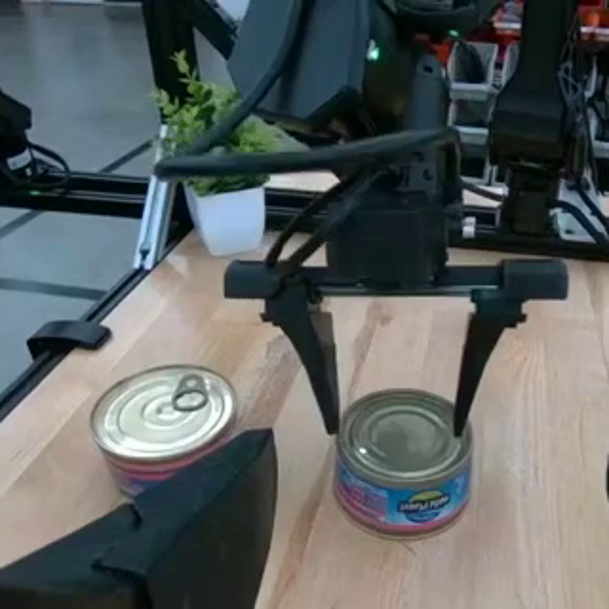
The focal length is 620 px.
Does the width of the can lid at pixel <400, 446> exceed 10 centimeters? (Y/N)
N
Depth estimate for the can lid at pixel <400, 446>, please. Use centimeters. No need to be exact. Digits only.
35
